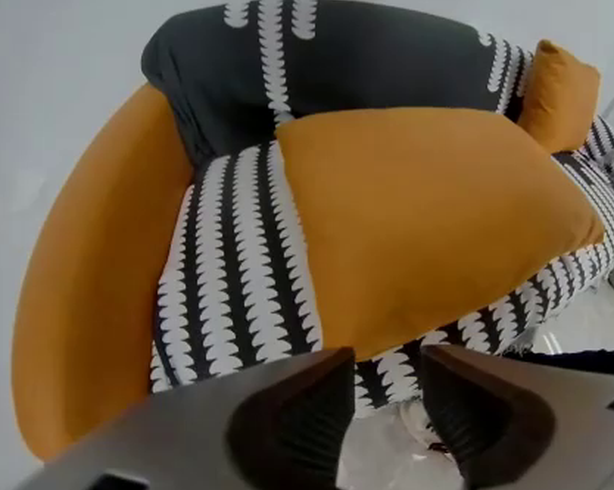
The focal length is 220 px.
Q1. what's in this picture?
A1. a gripper with two dark fingers is in front of a sofa with orange cushions and black and white patterned fabric, seen through a distorted wide-angle view.

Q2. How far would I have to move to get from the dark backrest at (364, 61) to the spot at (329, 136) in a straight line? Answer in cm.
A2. That's roughly 25.9 centimetres.

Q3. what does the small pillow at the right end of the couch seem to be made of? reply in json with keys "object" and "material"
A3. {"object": "small pillow", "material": "fabric"}

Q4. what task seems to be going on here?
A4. maybe tidying or arranging the sofa cushions

